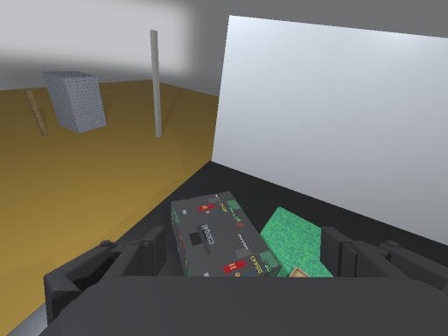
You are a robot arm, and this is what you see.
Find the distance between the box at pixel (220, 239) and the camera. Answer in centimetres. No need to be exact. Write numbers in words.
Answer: Thirty-six centimetres.
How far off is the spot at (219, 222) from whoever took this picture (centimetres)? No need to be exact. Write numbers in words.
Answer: Forty centimetres.
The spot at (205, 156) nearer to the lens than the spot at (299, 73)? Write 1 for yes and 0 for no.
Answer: 0
